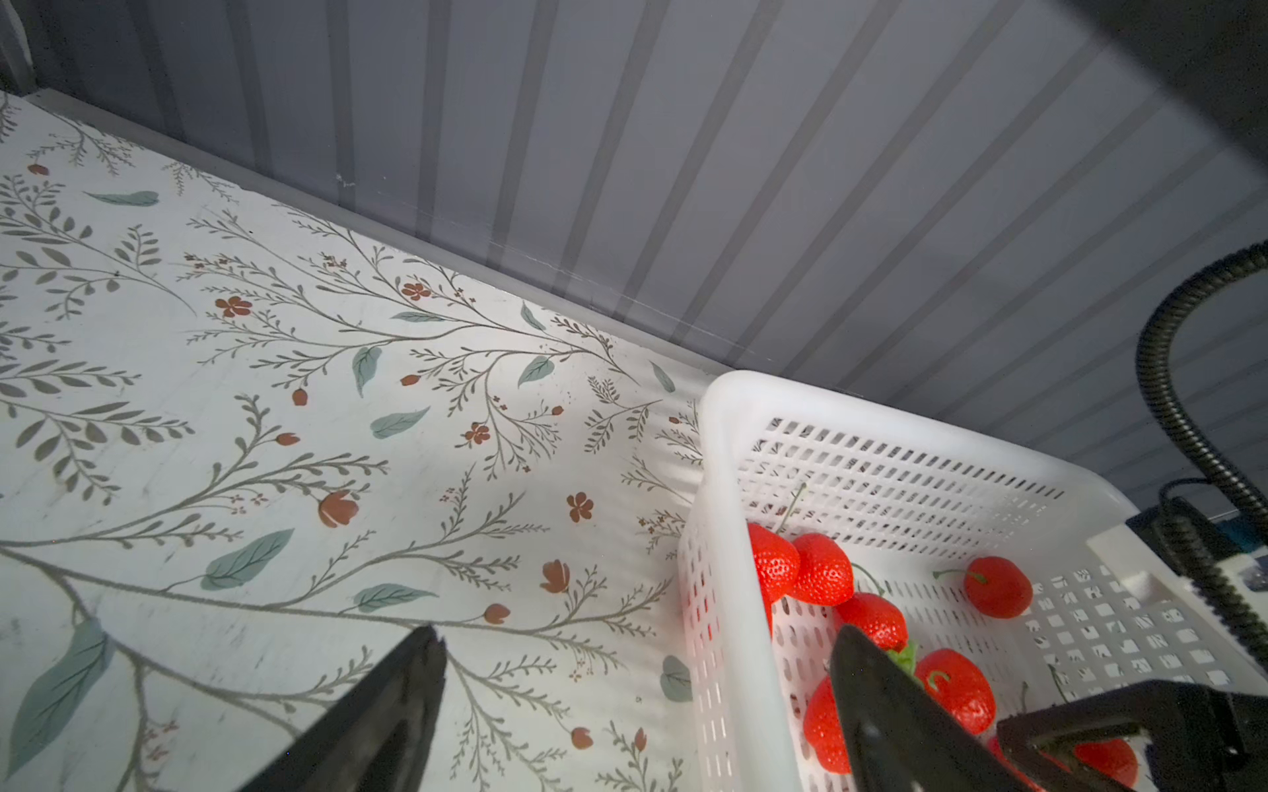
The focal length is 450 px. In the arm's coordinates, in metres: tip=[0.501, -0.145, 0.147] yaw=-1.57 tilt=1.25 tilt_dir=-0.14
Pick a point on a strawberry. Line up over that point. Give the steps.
Strawberry: at (957, 686)
Going straight down, the gripper lands at: (510, 740)
Offset right in the picture ≈ 0.227 m
Offset up in the picture ≈ 0.029 m
Picture right, in the arm's axes = (cos(yaw), sin(yaw)) = (cos(-1.57), sin(-1.57)) = (0.001, -1.000)
Picture up, in the arm's axes = (-sin(yaw), cos(yaw)) = (1.000, 0.001)
Move = offset right × picture right + offset up × picture up = 0.227 × (0.001, -1.000) + 0.029 × (1.000, 0.001) = (0.029, -0.227) m
New position = tip + move = (0.501, -0.145) + (0.029, -0.227) = (0.530, -0.372) m
Length of the move = √(0.029² + (-0.227)²) = 0.229 m
Already lined up (within 0.02 m)? 0.229 ≥ 0.02, so no
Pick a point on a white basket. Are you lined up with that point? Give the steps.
White basket: at (922, 493)
Going straight down, the gripper lands at: (510, 740)
Offset right in the picture ≈ 0.219 m
Offset up in the picture ≈ 0.120 m
Picture right, in the arm's axes = (cos(yaw), sin(yaw)) = (cos(-1.57), sin(-1.57)) = (0.001, -1.000)
Picture up, in the arm's axes = (-sin(yaw), cos(yaw)) = (1.000, 0.001)
Move = offset right × picture right + offset up × picture up = 0.219 × (0.001, -1.000) + 0.120 × (1.000, 0.001) = (0.120, -0.219) m
New position = tip + move = (0.501, -0.145) + (0.120, -0.219) = (0.621, -0.364) m
Length of the move = √(0.120² + (-0.219)²) = 0.250 m
Lined up (within 0.02 m)? 0.250 ≥ 0.02, so no
